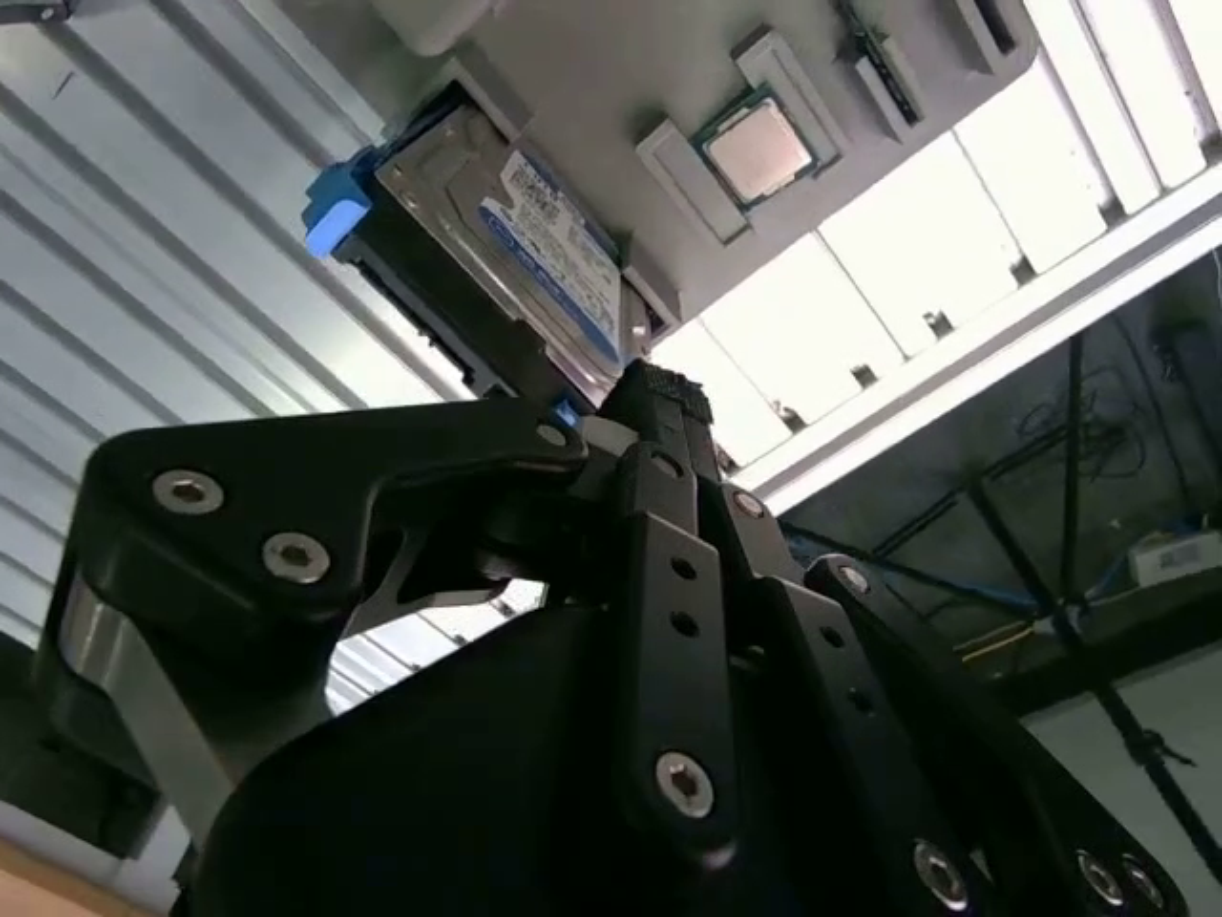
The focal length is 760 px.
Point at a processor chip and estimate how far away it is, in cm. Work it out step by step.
Position in the image: (757, 151)
Edges: (731, 114), (781, 188)
Size in the image = sqrt((781 - 731)**2 + (188 - 114)**2) = 89 px
Real size ~ 3.4 cm
Depth = focal length * real size / size in the image = 760 * 3.4 / 89 = 29.0 cm
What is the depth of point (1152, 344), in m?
1.212
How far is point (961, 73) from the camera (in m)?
0.280
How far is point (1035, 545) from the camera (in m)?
1.416
